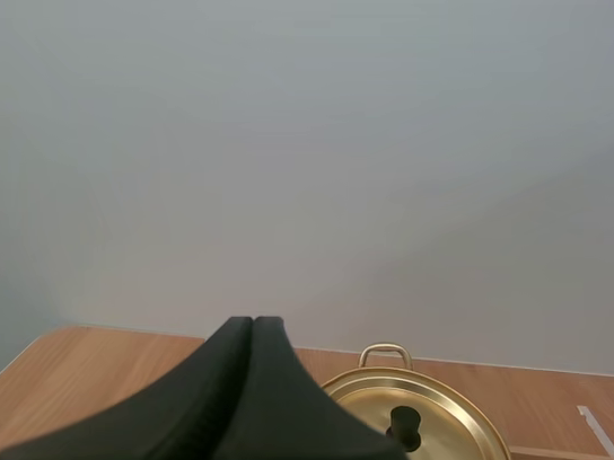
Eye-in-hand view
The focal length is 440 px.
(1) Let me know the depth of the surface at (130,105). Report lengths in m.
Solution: 0.453 metres
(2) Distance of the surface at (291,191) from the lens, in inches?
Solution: 18.9 inches
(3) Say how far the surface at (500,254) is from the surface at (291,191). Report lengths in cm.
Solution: 24.5 centimetres
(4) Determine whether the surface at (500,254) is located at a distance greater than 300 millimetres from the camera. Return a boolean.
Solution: true
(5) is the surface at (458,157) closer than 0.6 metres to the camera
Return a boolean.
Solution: true
